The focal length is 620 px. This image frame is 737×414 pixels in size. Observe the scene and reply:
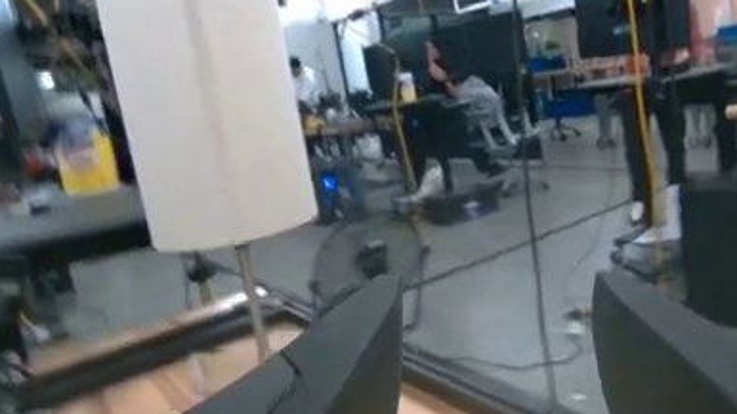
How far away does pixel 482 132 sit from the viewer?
14.673 ft

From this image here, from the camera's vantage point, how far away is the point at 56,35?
4.369 feet

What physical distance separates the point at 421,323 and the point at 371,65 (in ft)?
7.857

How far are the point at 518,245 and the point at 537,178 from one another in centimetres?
113.3

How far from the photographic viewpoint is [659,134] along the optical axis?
2.817 metres

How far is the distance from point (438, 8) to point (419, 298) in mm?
2532

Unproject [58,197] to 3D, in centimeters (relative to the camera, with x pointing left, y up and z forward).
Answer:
(66.4, 2.2, 142.4)

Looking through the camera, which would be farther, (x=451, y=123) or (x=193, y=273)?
(x=451, y=123)

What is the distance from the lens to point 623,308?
3.50 inches

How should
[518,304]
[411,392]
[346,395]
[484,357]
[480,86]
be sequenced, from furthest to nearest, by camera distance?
[480,86] > [518,304] > [484,357] > [411,392] > [346,395]

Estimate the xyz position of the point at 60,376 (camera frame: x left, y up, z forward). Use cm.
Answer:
(34.8, -19.4, 75.4)

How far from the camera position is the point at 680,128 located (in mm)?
2764

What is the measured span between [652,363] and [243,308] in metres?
0.835

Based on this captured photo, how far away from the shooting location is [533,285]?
127.24 inches

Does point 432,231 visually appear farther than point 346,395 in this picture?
Yes

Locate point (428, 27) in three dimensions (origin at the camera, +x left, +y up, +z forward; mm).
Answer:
(-476, 1389, 4736)

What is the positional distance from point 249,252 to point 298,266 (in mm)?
3454

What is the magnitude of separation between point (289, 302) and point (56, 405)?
0.932ft

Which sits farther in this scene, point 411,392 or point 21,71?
point 21,71

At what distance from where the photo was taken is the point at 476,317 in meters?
2.961

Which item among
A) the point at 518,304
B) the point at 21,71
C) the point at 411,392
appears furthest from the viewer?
the point at 518,304

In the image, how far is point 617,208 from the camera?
3910mm

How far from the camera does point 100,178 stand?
145.1cm
